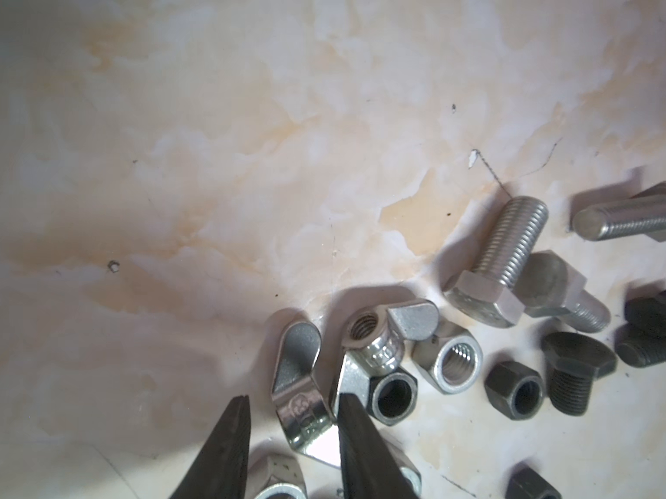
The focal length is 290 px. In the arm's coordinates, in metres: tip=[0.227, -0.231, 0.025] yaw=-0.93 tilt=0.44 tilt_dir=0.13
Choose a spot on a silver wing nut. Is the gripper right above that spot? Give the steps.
Silver wing nut: pixel (301, 396)
Spot straight below the gripper: (284, 406)
Gap right in the image: about 0.007 m
Gap up in the image: about 0.002 m
Image right, in the arm's axes = (cos(yaw), sin(yaw)) = (cos(-0.93), sin(-0.93)) = (0.598, -0.802)
Image up, in the arm's axes = (-sin(yaw), cos(yaw)) = (0.802, 0.598)
Move = gap right * image right + gap up * image up = 0.007 * (0.598, -0.802) + 0.002 * (0.802, 0.598) = (0.006, -0.004) m
Goal = tip + move = (0.227, -0.231) + (0.006, -0.004) = (0.233, -0.235) m
Distance to move = sqrt(0.006^2 + (-0.004)^2) = 0.007 m
Lined up (within 0.02 m)? 0.007 < 0.02, so yes
